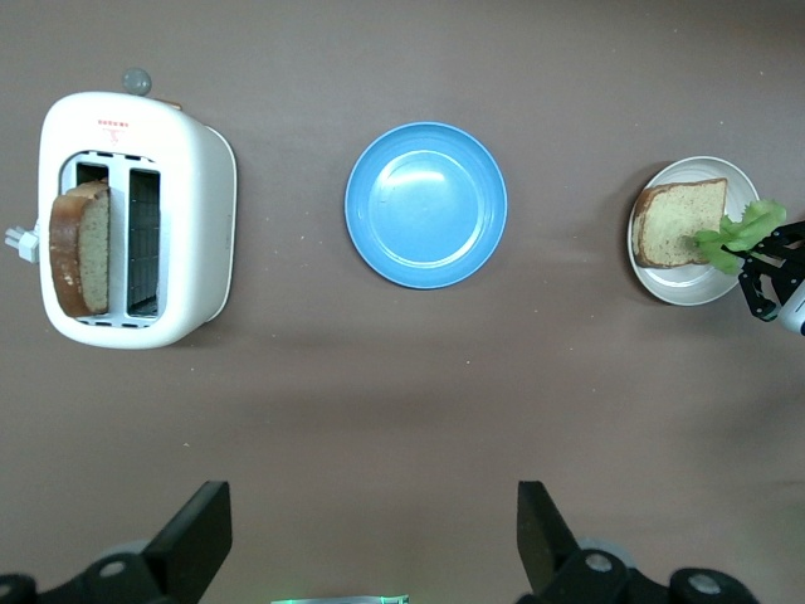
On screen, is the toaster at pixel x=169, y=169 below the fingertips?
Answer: No.
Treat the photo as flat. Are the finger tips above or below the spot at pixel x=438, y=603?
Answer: The finger tips appear above the spot at pixel x=438, y=603 in the photo.
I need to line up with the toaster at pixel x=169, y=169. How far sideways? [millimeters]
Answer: Roughly 195 millimeters left for the toaster at pixel x=169, y=169.
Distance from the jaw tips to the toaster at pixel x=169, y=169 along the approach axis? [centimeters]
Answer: 26.8 centimeters along the approach axis.
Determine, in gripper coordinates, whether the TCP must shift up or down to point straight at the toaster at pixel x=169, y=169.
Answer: For pointing at the toaster at pixel x=169, y=169, the required vertical shift in the gripper frame is up.
